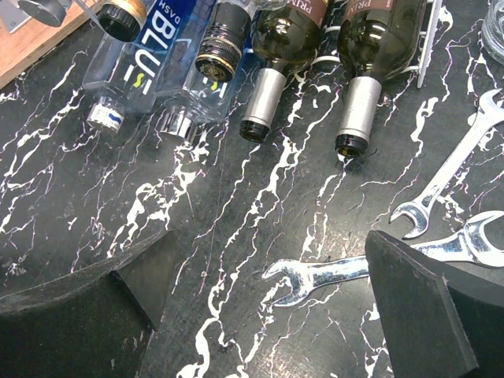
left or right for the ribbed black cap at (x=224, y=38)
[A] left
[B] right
[A]
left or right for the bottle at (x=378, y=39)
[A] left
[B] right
[B]
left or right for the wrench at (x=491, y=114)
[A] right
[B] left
[A]
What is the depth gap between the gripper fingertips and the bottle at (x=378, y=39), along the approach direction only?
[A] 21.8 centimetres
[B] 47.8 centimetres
[A]
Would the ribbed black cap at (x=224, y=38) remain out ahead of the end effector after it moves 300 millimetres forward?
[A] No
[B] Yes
[A]
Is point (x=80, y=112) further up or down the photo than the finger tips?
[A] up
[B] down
[A]
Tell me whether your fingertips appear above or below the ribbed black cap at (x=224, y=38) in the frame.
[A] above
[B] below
[B]
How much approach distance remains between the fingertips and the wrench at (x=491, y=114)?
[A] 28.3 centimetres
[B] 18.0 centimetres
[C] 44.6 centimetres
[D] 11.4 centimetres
[B]
